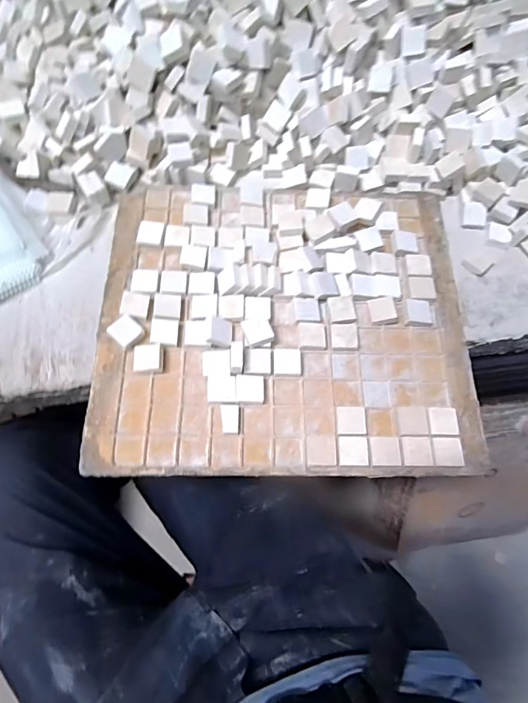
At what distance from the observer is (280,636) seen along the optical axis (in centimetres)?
37.2

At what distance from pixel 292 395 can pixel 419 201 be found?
0.274 m

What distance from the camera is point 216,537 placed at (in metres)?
0.439

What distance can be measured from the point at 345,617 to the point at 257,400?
0.733 feet

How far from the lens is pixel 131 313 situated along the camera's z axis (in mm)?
411

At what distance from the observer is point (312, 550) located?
43.6 cm

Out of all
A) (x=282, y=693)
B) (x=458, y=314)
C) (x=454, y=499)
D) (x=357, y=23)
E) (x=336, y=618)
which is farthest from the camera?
(x=454, y=499)

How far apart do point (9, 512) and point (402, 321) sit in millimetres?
412

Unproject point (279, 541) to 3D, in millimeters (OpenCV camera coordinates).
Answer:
(16, 199, 436)

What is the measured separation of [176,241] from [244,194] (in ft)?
0.320

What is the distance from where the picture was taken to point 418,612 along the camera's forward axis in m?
0.393

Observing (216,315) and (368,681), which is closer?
(368,681)

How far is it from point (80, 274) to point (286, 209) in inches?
8.90

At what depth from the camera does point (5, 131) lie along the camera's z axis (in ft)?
1.589

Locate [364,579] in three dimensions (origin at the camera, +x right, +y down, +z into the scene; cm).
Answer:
(10.1, 23.2, 42.1)

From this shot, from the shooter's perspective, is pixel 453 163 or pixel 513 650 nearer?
pixel 453 163

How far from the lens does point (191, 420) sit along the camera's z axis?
1.250 ft

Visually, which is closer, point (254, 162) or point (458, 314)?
point (458, 314)

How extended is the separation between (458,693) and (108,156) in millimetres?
603

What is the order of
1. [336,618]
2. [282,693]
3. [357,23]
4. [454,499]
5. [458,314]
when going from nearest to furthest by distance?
[282,693] < [336,618] < [458,314] < [357,23] < [454,499]

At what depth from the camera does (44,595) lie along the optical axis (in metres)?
0.346

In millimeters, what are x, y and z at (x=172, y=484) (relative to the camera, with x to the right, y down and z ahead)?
(-106, 155, 487)

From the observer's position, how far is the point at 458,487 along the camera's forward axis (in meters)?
0.846
